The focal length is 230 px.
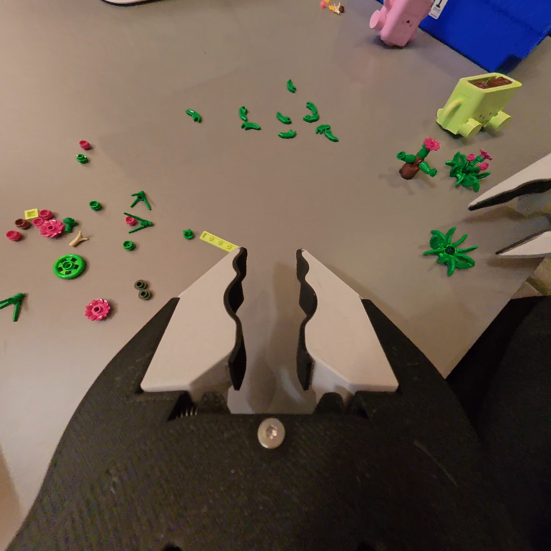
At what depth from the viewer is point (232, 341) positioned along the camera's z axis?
76 mm

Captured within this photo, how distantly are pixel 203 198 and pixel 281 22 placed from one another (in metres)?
0.301

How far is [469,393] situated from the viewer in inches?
7.13

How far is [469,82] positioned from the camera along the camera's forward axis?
249 millimetres

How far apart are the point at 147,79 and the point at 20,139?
0.429 feet

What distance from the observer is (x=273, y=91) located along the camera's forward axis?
0.263m

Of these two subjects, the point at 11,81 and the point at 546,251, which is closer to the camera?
the point at 546,251

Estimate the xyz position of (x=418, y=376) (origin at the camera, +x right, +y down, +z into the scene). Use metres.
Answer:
(0.041, 0.029, 0.066)

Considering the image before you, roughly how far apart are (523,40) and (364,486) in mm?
515

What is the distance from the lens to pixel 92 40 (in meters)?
0.252

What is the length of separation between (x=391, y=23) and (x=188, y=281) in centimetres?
40.8

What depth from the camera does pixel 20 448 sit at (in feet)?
0.429

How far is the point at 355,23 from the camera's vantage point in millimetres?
335

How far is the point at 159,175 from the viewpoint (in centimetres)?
20.5

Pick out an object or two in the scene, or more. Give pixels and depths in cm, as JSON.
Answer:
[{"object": "lime pot", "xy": [477, 104], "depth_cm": 24.3}, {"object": "grey table", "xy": [268, 184], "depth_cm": 21.8}]

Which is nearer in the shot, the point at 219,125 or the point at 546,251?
the point at 546,251

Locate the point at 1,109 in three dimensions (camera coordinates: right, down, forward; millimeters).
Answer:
(-245, -148, 206)

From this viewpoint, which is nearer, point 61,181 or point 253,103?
point 61,181
